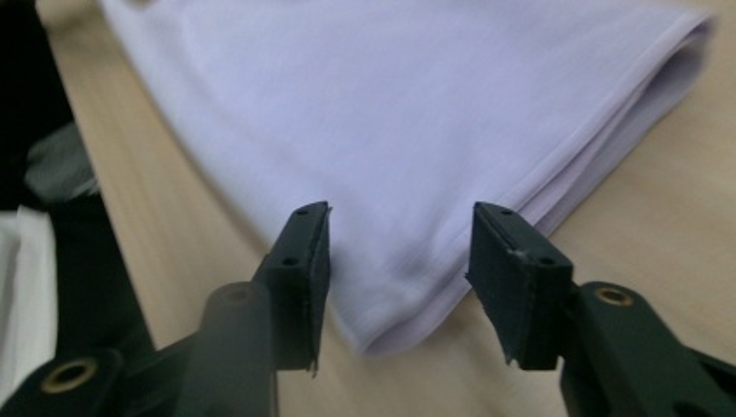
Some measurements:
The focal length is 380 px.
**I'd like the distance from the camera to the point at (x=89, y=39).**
344mm

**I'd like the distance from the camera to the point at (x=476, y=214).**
92mm

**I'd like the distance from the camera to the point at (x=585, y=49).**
164mm

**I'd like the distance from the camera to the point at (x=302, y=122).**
193mm

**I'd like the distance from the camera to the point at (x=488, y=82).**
172mm

